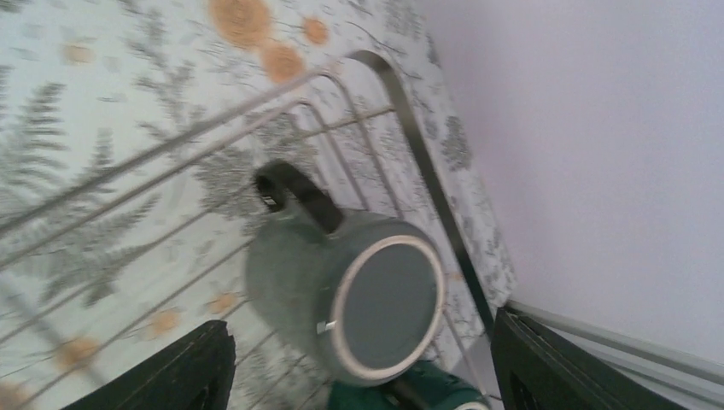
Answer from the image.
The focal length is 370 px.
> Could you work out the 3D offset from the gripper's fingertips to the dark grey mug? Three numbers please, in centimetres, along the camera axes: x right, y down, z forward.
(-1.0, -0.4, 6.4)
